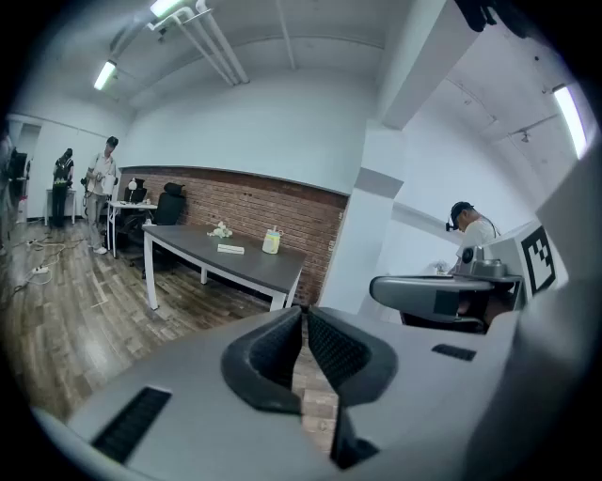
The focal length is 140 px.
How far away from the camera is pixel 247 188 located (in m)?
1.52

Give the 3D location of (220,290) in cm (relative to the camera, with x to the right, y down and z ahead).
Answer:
(-98.2, 61.6, 152.3)

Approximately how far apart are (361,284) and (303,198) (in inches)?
41.22

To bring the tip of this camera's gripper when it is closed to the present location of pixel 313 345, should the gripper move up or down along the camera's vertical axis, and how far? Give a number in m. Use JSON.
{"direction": "down", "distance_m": 0.029}

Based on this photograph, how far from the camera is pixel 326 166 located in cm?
128.2

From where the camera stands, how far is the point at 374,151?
1.02 m

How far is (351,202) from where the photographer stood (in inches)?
48.23

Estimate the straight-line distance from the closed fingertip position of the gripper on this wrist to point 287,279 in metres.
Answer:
0.60

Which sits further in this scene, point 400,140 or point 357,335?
point 400,140

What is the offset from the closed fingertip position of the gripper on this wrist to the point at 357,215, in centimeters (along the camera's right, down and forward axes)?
(49.9, -27.5, 111.7)

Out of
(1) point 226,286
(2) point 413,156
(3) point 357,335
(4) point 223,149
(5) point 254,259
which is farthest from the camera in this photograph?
(1) point 226,286

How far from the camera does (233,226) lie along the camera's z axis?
5.209 feet

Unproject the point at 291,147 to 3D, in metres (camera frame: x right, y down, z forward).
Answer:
(-0.111, -0.943, 1.299)

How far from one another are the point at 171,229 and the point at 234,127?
1.37 m

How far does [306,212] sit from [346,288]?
0.87 metres

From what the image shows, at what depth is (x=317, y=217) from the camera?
1464mm

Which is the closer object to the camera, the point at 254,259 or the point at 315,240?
the point at 254,259

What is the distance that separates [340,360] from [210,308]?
1.59m

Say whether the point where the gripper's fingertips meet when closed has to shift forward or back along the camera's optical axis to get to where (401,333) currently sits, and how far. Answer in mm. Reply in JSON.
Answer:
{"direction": "back", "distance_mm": 56}

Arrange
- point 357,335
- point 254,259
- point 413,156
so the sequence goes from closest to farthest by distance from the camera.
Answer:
point 357,335 → point 254,259 → point 413,156

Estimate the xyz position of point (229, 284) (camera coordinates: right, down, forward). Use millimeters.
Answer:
(-931, 575, 1677)

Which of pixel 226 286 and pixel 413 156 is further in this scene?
pixel 226 286

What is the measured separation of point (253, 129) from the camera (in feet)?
4.32

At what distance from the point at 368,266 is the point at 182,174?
8.860 feet

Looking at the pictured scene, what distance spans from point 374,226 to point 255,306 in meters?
1.51

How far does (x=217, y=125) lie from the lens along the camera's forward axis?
1.36 metres

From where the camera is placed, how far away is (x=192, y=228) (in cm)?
108.1
